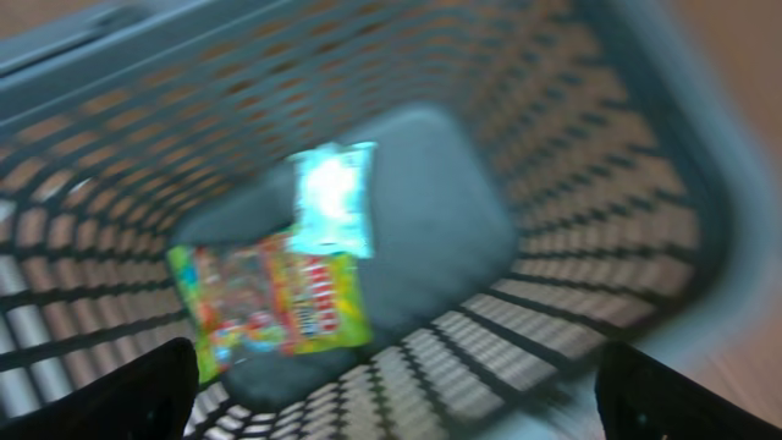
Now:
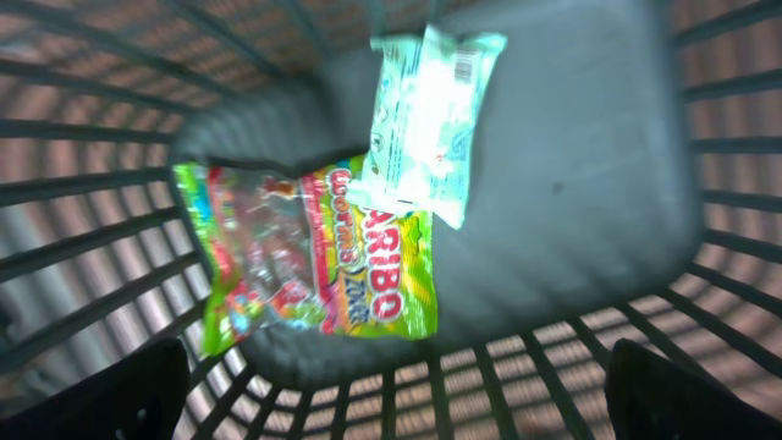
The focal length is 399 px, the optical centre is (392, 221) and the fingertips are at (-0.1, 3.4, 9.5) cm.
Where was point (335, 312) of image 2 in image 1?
[291, 331]
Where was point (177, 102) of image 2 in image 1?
[173, 205]
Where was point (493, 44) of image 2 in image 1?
[366, 145]
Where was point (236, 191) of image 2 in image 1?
[214, 257]
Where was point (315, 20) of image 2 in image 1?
[255, 144]
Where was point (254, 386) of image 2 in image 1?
[235, 411]
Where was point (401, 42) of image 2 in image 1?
[309, 152]
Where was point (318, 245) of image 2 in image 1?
[274, 285]
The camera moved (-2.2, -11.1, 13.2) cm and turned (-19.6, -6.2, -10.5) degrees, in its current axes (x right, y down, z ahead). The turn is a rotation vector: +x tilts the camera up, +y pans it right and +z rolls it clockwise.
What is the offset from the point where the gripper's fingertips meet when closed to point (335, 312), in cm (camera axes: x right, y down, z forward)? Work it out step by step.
Match in image 1: (291, 331)
Lens distortion: small
Without the rotation = (291, 331) rotated by (19.6, 6.2, 10.5) degrees = (333, 176)
Shift in y = 176 - 312 = -136 px
Pixels from centre = 176 - 221 = -45 px
Depth = (focal length * move down - pixels from centre * move ahead) / shift = (399 * (-11.1) - (-45) * 13.2) / (-136) = (-4428.9 - (-594)) / (-136) = -3834.9 / (-136) = 28.2 cm
Right of the camera = (x - centre x) * depth / focal length = (335 - 392) * 28.2 / 399 = -4.0 cm
Down from the camera = (y - centre y) * depth / focal length = (312 - 221) * 28.2 / 399 = 6.4 cm
Offset = (right, down, depth) - fingertips = (-4.0, 6.4, 28.2) - (-0.1, 3.4, 9.5) = (-3.9, 3.0, 18.7) cm
If I closed now, would that point be between the fingertips? no
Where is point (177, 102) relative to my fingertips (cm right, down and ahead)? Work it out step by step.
Match in image 1: (173, 205)
Lens distortion: small
Without the rotation = (173, 205) rotated by (19.6, 6.2, 10.5) degrees = (229, 27)
Shift in y = 27 - 102 = -75 px
Pixels from centre = 27 - 221 = -194 px
Depth = (focal length * move down - pixels from centre * move ahead) / shift = (399 * (-11.1) - (-194) * 13.2) / (-75) = (-4428.9 - (-2560.8)) / (-75) = -1868.1 / (-75) = 24.9 cm
Right of the camera ~ -13.6 cm
Down from the camera ~ -7.5 cm
Offset = (right, down, depth) - fingertips = (-13.6, -7.5, 24.9) - (-0.1, 3.4, 9.5) = (-13.5, -10.9, 15.4) cm
If I closed now, would that point be between the fingertips? no
